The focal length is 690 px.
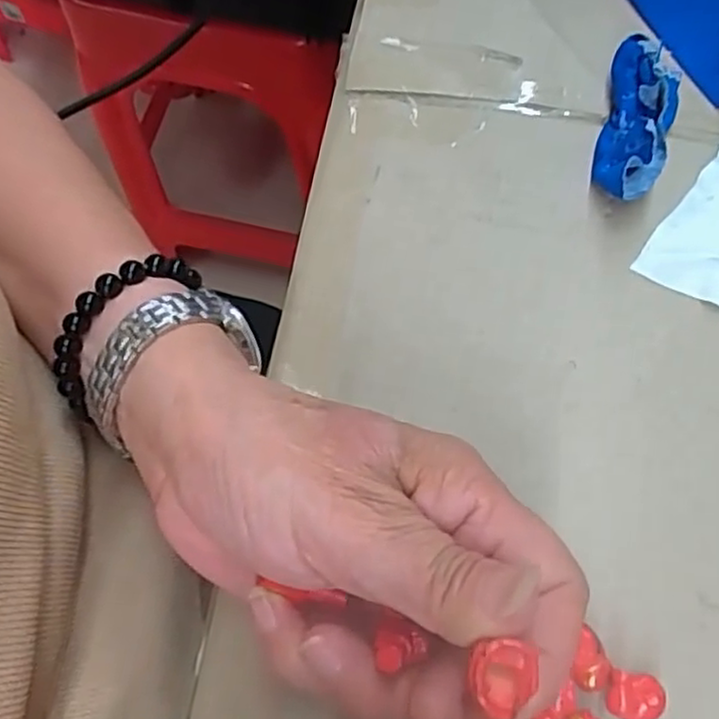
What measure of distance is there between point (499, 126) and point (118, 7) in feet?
1.66

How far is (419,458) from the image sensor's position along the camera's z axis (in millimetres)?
181

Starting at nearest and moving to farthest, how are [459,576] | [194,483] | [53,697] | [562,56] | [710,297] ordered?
[459,576] → [194,483] → [53,697] → [710,297] → [562,56]

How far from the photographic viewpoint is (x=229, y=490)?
179 mm

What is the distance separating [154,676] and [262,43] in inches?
21.96

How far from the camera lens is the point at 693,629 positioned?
0.745 feet

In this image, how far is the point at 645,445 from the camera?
0.804ft

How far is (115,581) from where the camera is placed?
26.0 centimetres

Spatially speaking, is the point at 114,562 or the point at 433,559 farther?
the point at 114,562

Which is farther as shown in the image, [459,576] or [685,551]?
[685,551]

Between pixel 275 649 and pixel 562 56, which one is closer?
pixel 275 649

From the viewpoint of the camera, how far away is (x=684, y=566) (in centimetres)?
23.3

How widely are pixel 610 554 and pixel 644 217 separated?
0.14m

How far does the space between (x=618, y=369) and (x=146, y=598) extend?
0.635 feet

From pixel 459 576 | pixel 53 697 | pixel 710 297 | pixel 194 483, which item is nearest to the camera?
pixel 459 576

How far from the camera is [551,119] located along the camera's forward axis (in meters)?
0.29

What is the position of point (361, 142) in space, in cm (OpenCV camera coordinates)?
(0.2, -9.6, 30.3)

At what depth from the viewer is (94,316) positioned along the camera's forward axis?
9.13 inches

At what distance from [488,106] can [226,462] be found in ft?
0.66

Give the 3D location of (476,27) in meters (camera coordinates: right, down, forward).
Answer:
(0.054, -0.152, 0.309)

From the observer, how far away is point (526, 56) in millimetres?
301

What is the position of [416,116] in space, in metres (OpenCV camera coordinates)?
(0.026, -0.107, 0.302)

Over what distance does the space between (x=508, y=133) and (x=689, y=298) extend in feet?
0.34
